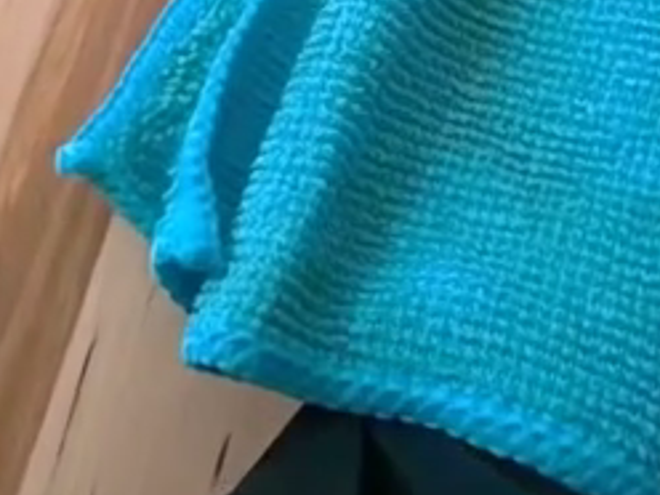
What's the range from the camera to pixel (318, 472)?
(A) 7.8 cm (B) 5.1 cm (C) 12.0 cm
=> (A) 7.8 cm
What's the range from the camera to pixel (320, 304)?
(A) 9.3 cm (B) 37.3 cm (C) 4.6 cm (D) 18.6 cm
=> (A) 9.3 cm
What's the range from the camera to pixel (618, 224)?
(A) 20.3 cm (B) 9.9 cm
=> (B) 9.9 cm
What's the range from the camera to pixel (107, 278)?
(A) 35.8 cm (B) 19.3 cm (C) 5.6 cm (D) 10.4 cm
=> (D) 10.4 cm
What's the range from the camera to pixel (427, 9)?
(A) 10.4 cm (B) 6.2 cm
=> (A) 10.4 cm
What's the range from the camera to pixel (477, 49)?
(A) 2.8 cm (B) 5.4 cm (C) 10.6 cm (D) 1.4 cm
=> (C) 10.6 cm
